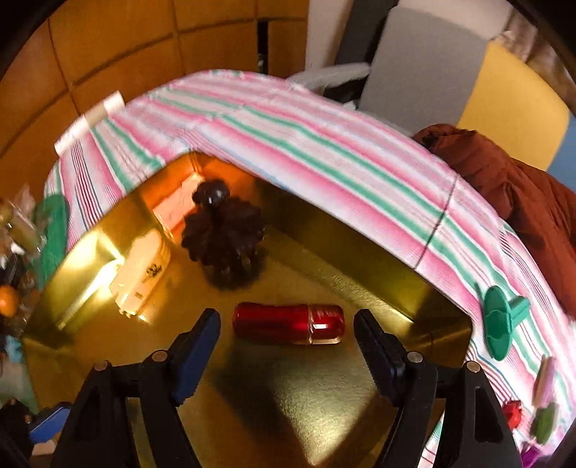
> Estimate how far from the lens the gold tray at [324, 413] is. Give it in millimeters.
117 millimeters
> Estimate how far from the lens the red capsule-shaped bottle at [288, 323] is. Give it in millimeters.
123 millimeters
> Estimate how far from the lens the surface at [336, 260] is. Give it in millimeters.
159 millimeters
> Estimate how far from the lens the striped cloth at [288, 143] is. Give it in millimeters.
249 millimeters
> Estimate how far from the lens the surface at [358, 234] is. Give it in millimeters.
128 millimeters
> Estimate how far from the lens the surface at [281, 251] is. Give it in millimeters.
175 millimeters
